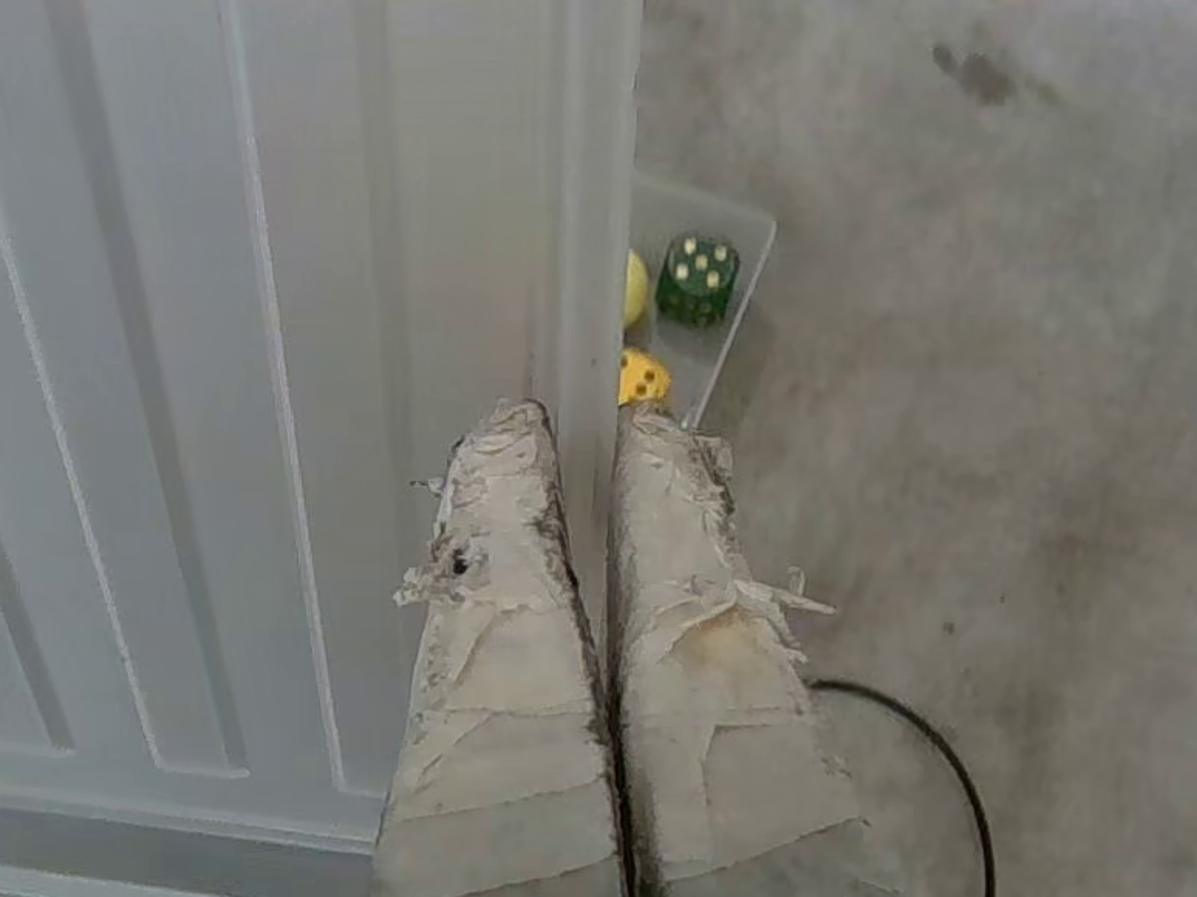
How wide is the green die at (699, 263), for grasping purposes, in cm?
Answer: 5.1
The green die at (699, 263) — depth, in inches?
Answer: 27.1
